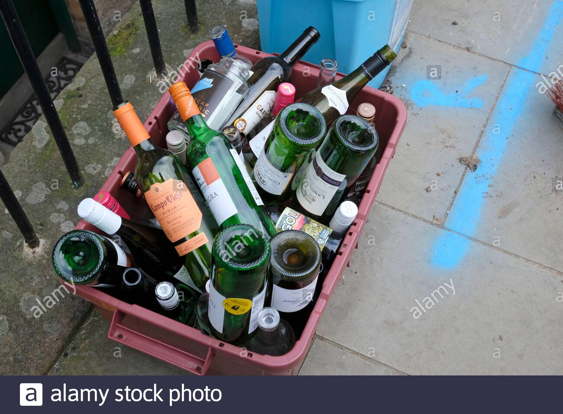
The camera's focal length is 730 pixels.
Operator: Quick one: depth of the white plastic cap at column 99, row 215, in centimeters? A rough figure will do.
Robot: 94 centimeters
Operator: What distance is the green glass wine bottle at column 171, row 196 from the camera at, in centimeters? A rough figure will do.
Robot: 99 centimeters
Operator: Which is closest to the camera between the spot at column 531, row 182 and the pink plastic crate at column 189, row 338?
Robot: the pink plastic crate at column 189, row 338
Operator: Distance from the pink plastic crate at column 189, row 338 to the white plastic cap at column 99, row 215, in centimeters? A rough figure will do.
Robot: 20 centimeters
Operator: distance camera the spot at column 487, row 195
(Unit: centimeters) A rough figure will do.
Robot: 141 centimeters
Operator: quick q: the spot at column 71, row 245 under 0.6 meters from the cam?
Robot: no
